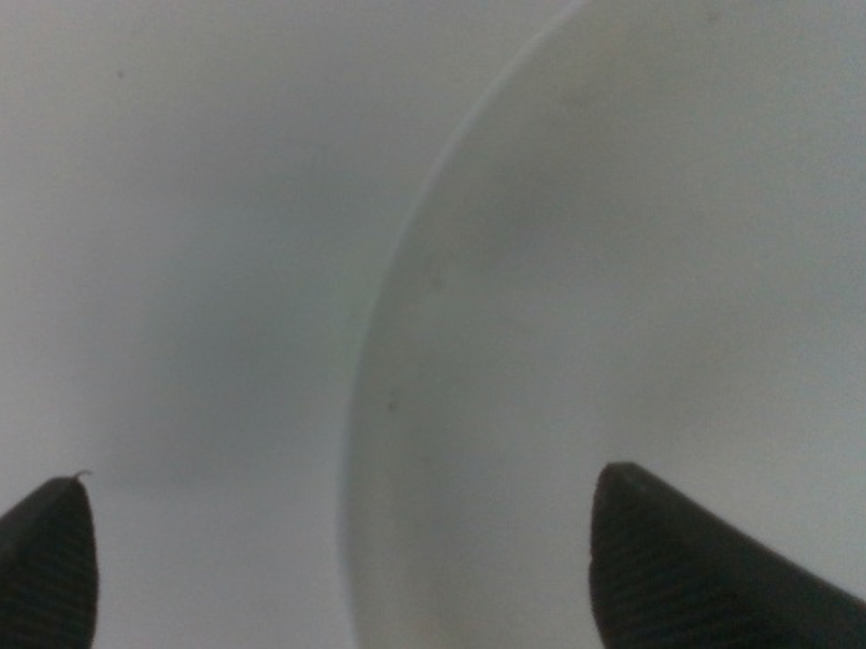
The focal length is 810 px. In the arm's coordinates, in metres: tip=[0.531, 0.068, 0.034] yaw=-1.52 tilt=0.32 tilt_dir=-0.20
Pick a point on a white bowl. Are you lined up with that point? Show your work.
White bowl: pixel (632, 314)
Where the gripper would land: (331, 479)
Error right in the image ≈ 0.055 m
Error up in the image ≈ 0.026 m
Image right, in the arm's axes = (cos(yaw), sin(yaw)) = (cos(-1.52), sin(-1.52)) = (0.051, -0.999)
Image up, in the arm's axes = (-sin(yaw), cos(yaw)) = (0.999, 0.051)
Move = error right × image right + error up × image up = 0.055 × (0.051, -0.999) + 0.026 × (0.999, 0.051) = (0.029, -0.054) m
Goal = tip + move = (0.531, 0.068) + (0.029, -0.054) = (0.560, 0.014) m
Distance to move = √(0.029² + (-0.054)²) = 0.061 m
Lined up (within 0.02 m)? 0.061 ≥ 0.02, so no
